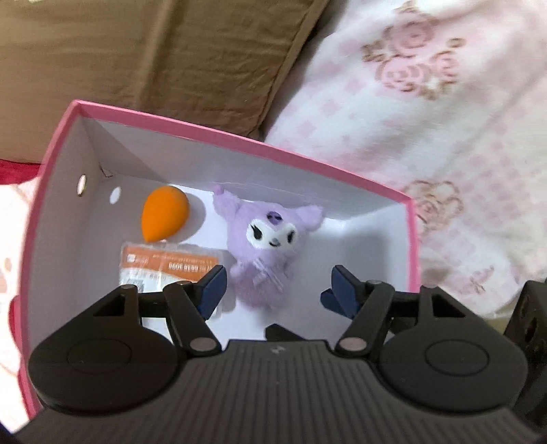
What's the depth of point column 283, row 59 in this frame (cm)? 17 centimetres
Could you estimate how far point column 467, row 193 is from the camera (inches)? 9 inches
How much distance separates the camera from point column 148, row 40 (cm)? 12 centimetres
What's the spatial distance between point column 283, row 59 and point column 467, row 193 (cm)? 24 centimetres
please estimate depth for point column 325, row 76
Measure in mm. 190 millimetres
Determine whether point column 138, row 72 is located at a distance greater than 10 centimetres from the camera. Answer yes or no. yes
